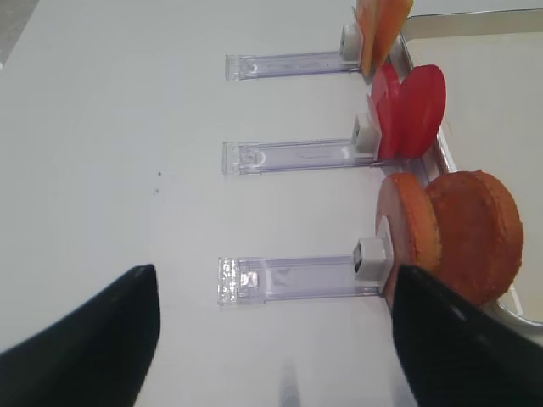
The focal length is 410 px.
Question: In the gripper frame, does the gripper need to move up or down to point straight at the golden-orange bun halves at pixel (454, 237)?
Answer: Down.

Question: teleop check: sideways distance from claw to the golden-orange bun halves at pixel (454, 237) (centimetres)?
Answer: Right by 12.3 cm.

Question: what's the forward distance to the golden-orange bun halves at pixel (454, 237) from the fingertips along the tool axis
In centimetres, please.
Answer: 14.6 cm.

